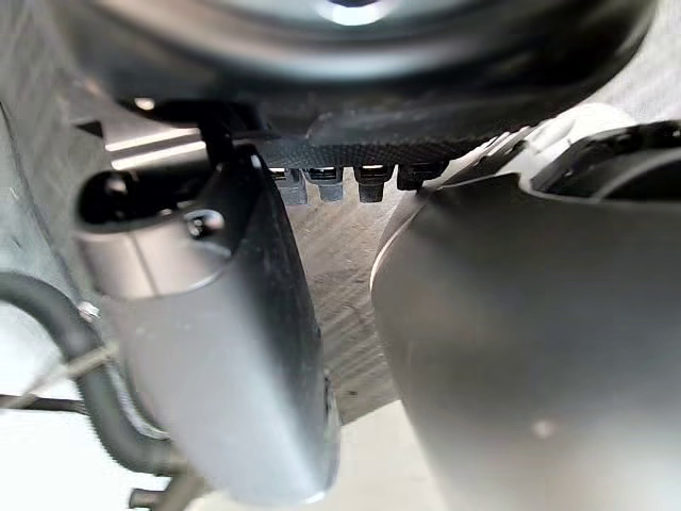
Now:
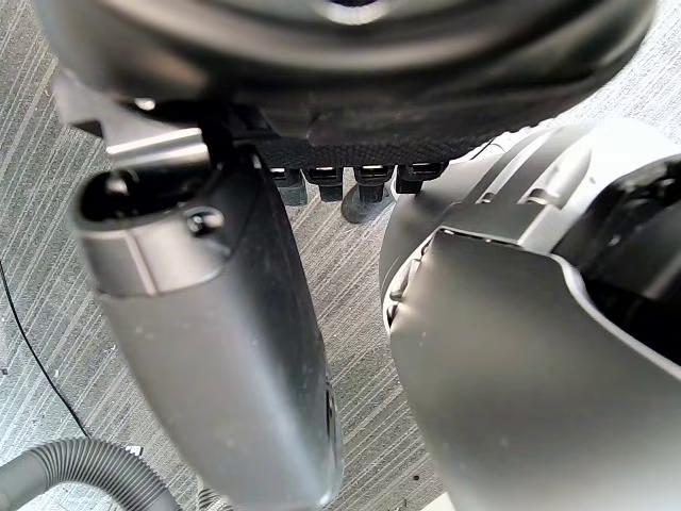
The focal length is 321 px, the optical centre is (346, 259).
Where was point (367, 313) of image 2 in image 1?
[324, 239]
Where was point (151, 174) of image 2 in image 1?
on the gripper
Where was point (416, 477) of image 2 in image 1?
[351, 394]
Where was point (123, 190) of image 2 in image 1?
on the gripper
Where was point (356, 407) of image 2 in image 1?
hidden
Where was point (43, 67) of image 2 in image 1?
out of view
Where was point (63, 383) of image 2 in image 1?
[69, 258]
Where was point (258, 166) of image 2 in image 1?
on the gripper
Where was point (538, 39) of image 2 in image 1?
on the gripper
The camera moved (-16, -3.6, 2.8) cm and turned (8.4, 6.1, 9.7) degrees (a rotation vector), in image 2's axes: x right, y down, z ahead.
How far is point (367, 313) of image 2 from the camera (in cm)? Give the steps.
In image 1: (324, 239)
Lens distortion: small
Without the rotation = (324, 239) rotated by (-8.4, -6.1, -9.7) degrees = (290, 293)
Shift in x = 290 - 367 = -77 px
Pixels from centre = 290 - 346 = -56 px
Depth = (focal length · move right - pixels from centre · move ahead) / shift = (321 · (-16) - (-56) · 2.8) / (-77) = (-5136 - (-156.8)) / (-77) = -4979.2 / (-77) = 64.7 cm
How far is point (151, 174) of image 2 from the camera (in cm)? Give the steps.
In image 1: it moves with the camera, so can't triangulate
Depth by eye ≈ 4.8 cm
